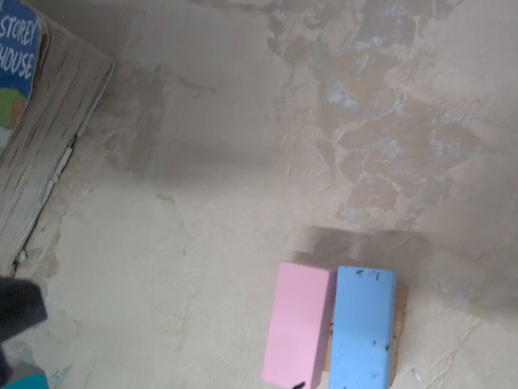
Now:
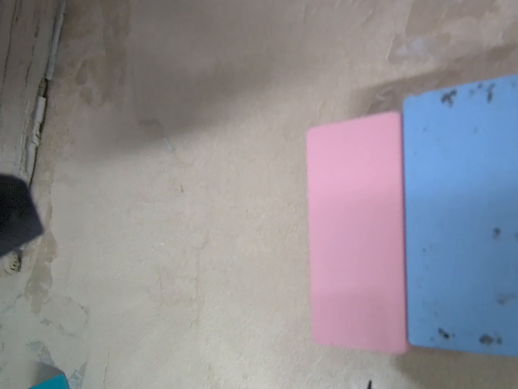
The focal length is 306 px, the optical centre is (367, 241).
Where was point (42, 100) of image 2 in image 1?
[69, 150]
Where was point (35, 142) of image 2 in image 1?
[54, 180]
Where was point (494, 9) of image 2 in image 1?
[393, 208]
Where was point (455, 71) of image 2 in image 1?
[370, 234]
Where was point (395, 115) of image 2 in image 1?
[333, 272]
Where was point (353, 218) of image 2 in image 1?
[299, 317]
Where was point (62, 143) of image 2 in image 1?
[81, 187]
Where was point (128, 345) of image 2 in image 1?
[115, 357]
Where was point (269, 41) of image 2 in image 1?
[265, 176]
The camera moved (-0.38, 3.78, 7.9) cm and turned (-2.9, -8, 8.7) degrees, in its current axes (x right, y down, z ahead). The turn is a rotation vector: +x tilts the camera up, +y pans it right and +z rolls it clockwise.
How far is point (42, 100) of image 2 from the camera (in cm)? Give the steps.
In image 1: (69, 150)
Lens distortion: small, but non-square pixels can throw off triangulation
Estimated depth: about 19.6 cm
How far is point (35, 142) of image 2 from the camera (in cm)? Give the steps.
In image 1: (54, 180)
Lens distortion: small, but non-square pixels can throw off triangulation
Estimated depth: about 20.2 cm
